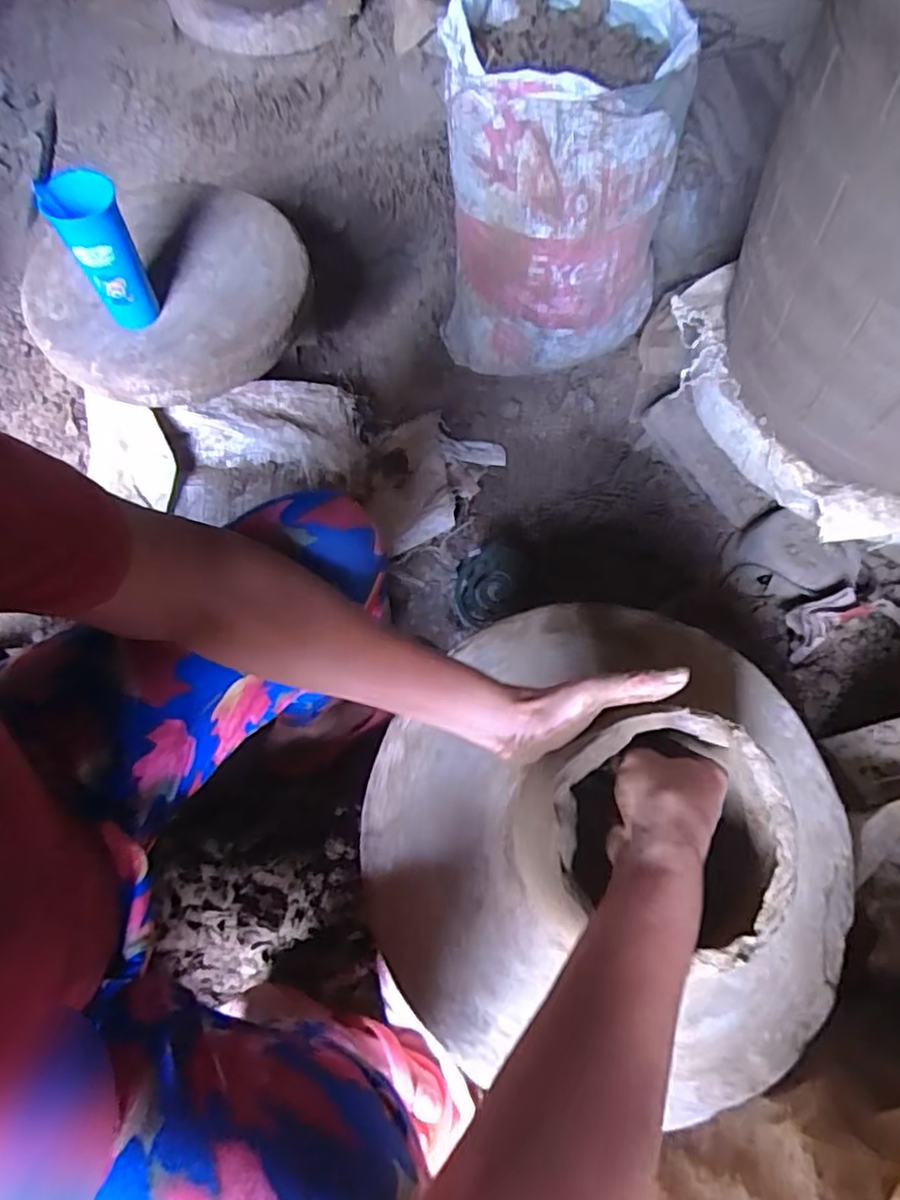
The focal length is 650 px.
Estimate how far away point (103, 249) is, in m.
0.699
